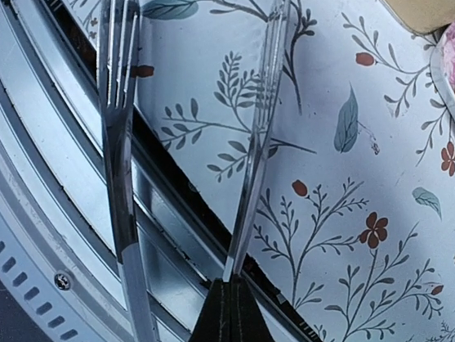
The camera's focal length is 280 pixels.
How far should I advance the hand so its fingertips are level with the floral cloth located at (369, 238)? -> 3.0 centimeters.
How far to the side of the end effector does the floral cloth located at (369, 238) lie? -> Estimate: 7.2 centimeters right.
